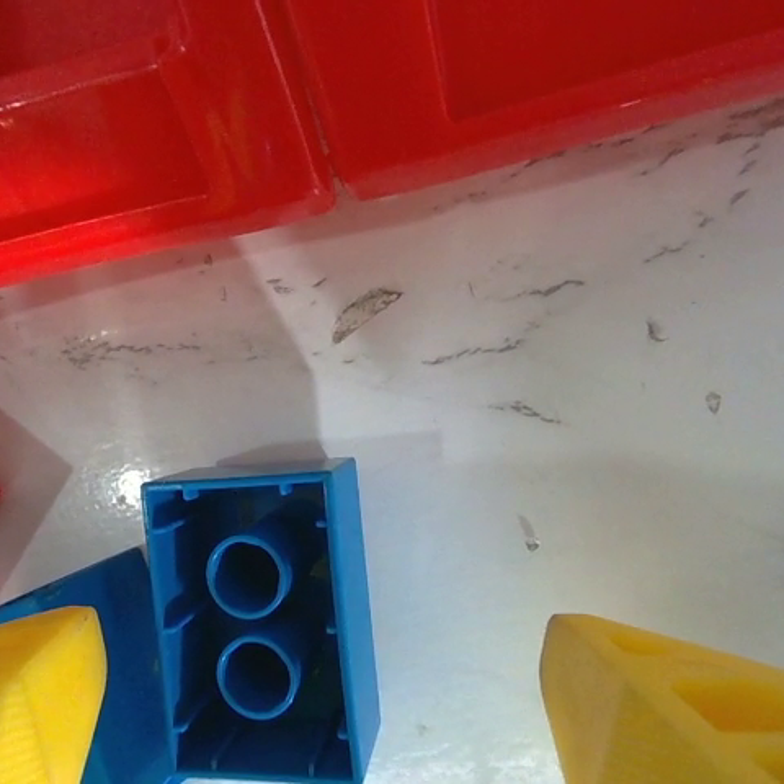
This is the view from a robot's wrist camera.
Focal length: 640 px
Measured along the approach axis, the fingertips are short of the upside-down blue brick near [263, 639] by 0.007 m.
